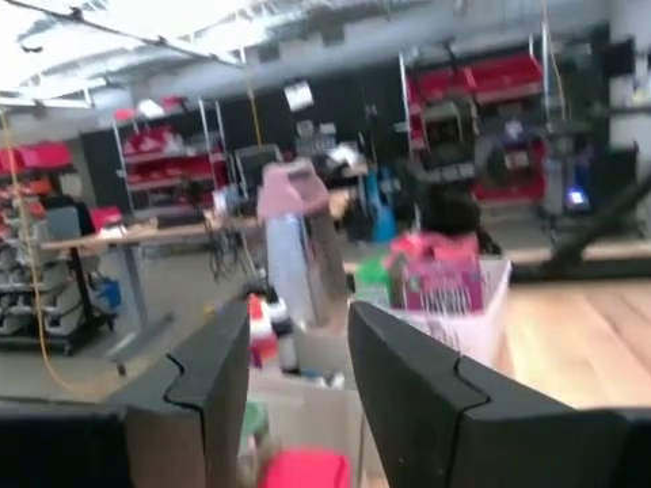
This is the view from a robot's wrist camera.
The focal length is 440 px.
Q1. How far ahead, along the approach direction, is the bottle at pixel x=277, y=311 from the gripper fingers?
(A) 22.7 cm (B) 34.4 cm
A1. (B)

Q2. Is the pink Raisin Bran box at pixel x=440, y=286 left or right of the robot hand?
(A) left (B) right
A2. (B)

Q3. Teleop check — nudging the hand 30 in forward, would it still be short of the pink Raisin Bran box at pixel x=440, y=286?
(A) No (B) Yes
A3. (A)

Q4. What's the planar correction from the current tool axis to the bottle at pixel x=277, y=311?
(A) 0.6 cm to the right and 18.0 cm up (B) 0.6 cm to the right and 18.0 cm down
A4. (B)

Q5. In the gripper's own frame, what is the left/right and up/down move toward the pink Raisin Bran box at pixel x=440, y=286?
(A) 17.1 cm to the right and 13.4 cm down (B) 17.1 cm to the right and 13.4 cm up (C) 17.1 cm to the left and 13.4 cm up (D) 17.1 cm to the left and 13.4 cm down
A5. (A)

